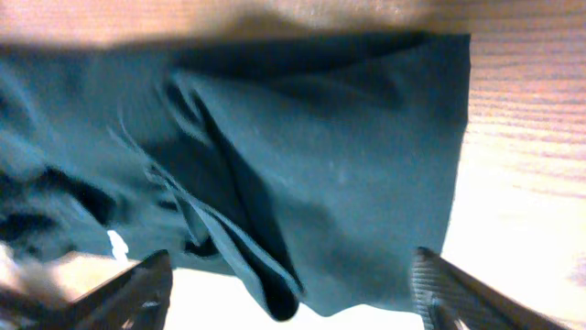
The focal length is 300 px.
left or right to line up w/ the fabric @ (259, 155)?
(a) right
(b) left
b
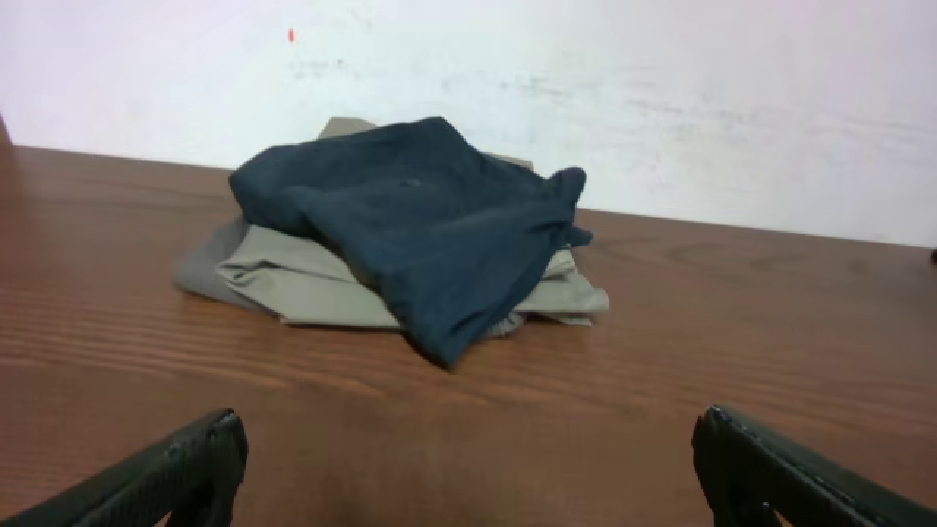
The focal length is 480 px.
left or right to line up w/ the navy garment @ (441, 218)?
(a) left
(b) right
a
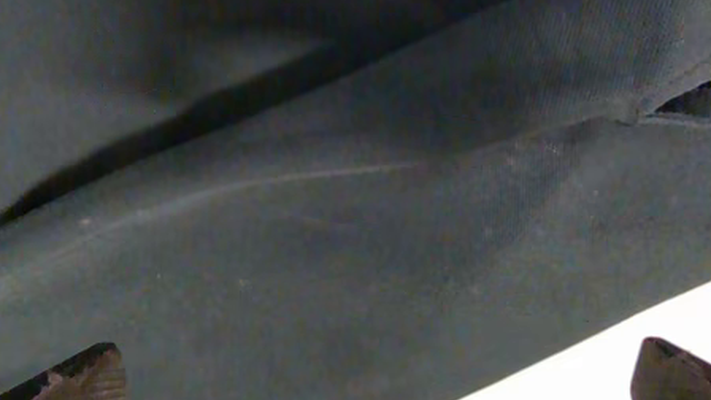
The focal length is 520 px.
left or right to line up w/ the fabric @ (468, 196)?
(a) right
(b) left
a
